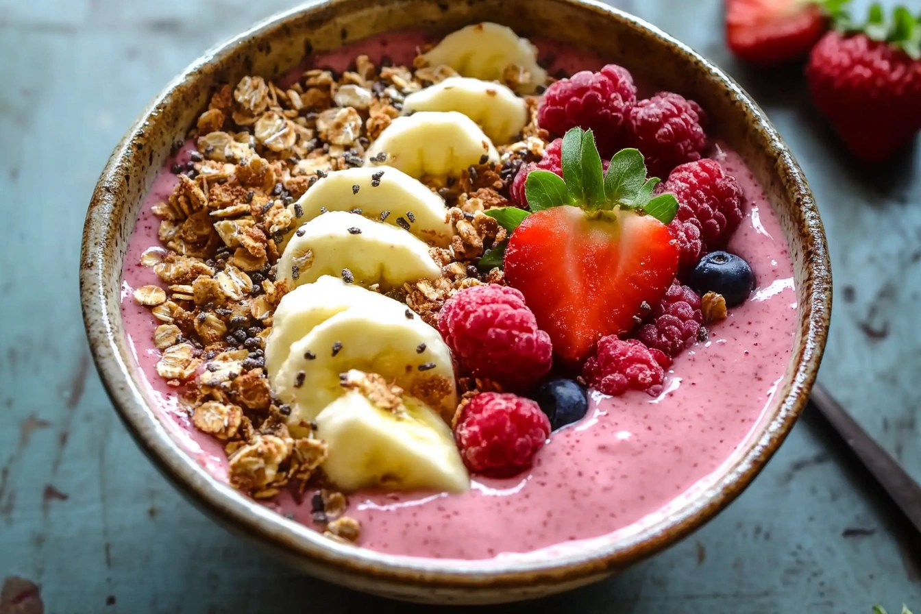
Measure the width of the banana slice at (367, 354) from the image.
3.3 centimeters wide.
How wide does the hand have to open to take the halved strawberry at (588, 246)?
Looks like 3.9 centimeters.
What's the actual width across the raspberry at (495, 336)?
Around 1.8 centimeters, I'd say.
Where along the depth axis is the blueberry at (723, 277), counting from the camera?
Somewhere near 28.4 centimeters.
Teleop here, how wide is the blueberry at (723, 277) so I can set the jaws?
Roughly 1.3 centimeters.
Estimate how far from the lens the halved strawberry at (588, 246) is.
Around 27.8 centimeters.
